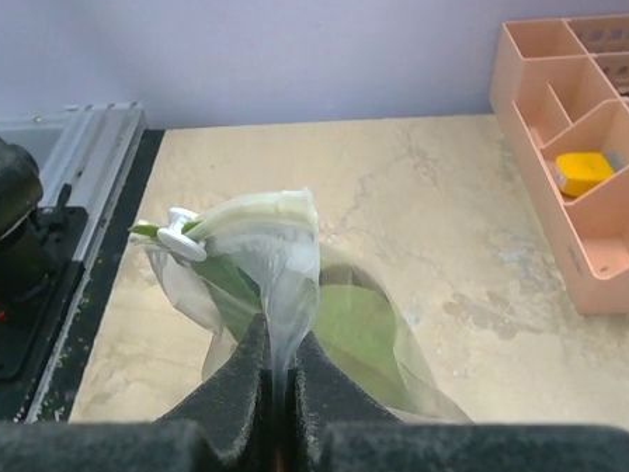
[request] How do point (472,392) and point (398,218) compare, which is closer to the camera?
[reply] point (472,392)
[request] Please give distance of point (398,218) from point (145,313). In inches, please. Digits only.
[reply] 9.7
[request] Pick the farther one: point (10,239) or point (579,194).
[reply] point (579,194)
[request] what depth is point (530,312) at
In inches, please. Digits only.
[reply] 17.4
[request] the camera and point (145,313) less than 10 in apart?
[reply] No.
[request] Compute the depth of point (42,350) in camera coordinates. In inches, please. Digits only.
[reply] 16.8
